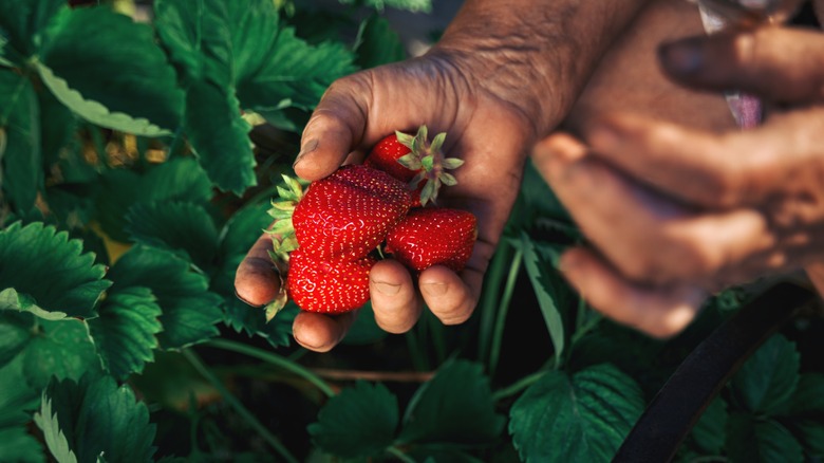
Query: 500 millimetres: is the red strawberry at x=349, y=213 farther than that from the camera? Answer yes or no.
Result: No.
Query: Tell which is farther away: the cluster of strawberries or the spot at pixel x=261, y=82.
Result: The spot at pixel x=261, y=82.
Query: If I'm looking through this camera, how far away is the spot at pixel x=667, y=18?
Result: 471 millimetres.
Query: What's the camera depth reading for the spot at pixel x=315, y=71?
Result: 396 millimetres.
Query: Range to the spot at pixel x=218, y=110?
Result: 397 millimetres.
